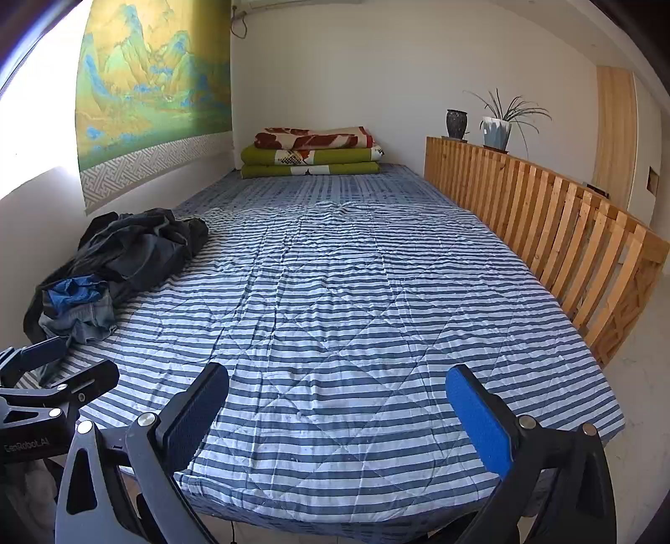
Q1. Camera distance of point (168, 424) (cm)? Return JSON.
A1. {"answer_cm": 6.2}

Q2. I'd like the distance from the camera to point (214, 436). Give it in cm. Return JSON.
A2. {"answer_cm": 23.4}

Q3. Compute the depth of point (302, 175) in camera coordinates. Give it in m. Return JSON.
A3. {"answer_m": 1.358}

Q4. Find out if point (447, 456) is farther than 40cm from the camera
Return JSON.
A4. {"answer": false}

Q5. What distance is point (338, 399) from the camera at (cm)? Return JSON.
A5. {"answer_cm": 28.0}

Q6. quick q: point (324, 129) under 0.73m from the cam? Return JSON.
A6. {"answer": false}

